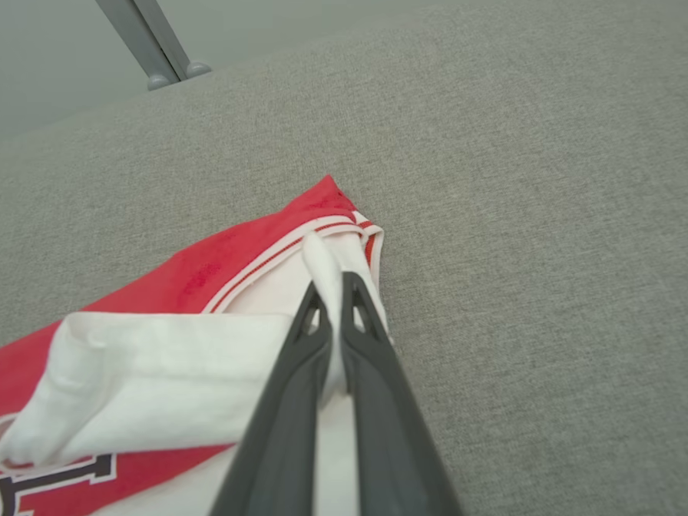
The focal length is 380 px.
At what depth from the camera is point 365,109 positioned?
244 mm

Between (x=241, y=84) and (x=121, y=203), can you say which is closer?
(x=121, y=203)

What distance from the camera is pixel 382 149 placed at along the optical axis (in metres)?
0.222

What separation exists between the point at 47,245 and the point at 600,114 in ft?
1.102

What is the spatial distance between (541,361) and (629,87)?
0.177 meters

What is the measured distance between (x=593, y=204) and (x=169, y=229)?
222mm

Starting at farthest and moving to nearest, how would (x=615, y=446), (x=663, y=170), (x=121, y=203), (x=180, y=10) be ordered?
(x=180, y=10), (x=121, y=203), (x=663, y=170), (x=615, y=446)

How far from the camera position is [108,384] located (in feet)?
0.324

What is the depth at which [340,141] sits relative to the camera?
23.2cm

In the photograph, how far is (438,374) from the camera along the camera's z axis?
0.156 metres

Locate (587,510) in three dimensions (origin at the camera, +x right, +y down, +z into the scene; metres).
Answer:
(0.082, 0.085, 0.130)

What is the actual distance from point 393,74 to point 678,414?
0.235m

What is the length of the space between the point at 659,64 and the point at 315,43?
0.232 metres

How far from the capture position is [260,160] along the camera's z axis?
0.767ft

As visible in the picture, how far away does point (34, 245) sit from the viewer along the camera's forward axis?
0.748 feet

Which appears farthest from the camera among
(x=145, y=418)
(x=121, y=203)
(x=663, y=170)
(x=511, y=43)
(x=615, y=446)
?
(x=511, y=43)

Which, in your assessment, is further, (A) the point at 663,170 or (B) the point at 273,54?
(B) the point at 273,54

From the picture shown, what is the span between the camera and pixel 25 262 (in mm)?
221

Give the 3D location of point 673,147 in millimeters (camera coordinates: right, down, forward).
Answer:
(167, -56, 197)

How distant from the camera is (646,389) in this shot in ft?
0.475

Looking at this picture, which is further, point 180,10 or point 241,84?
point 180,10

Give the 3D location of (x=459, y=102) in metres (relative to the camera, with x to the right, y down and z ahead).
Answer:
(0.070, -0.095, 0.234)

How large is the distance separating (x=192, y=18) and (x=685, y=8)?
0.552 m
